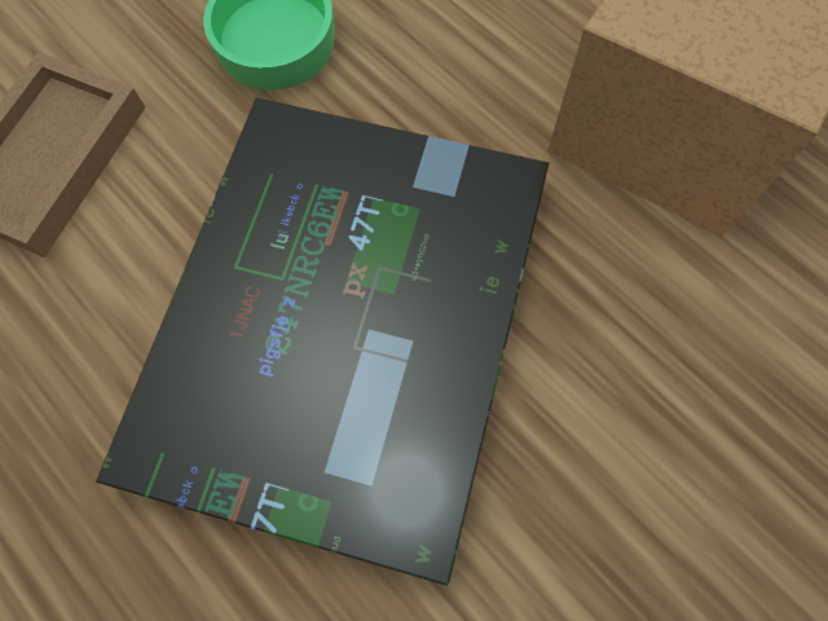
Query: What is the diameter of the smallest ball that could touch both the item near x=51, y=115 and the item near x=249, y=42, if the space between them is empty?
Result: 0.041 m
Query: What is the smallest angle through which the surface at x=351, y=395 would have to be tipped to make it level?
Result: 0°
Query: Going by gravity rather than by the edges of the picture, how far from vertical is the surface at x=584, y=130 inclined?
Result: 0°
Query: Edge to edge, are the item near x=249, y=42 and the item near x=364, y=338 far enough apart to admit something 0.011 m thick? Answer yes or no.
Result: yes
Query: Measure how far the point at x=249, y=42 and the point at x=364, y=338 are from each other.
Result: 0.171 m
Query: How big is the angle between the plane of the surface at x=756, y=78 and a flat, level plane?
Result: 0°
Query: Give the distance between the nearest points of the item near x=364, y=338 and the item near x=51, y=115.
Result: 0.059 m
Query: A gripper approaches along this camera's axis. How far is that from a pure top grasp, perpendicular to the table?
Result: 20°
